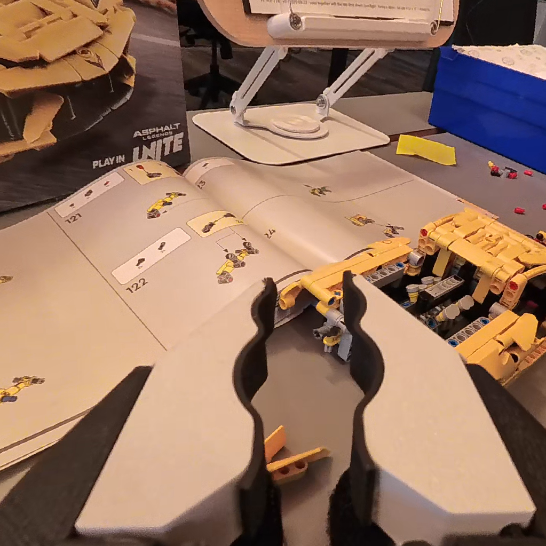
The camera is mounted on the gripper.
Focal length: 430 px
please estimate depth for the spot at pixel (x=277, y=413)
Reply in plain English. The z-distance from the camera to the spot at pixel (x=277, y=413) is 22.5 cm.
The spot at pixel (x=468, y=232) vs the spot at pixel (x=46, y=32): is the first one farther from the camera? No.
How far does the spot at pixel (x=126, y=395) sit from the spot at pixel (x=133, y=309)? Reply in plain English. The straight-line distance between the spot at pixel (x=133, y=309) and the spot at pixel (x=126, y=395) is 18.7 cm.
